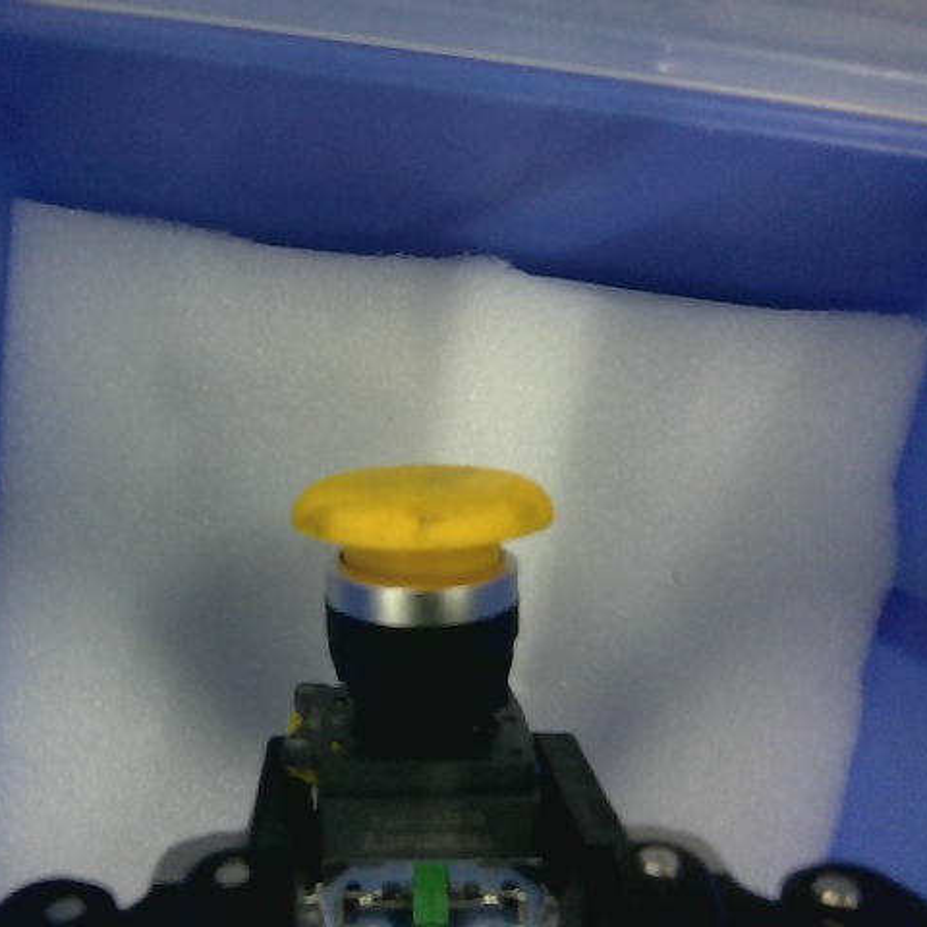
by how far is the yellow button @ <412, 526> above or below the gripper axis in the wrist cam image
5.1 centimeters up.
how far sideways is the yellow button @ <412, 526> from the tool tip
0.3 centimeters to the left.
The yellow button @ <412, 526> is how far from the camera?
Roughly 13.3 centimeters.
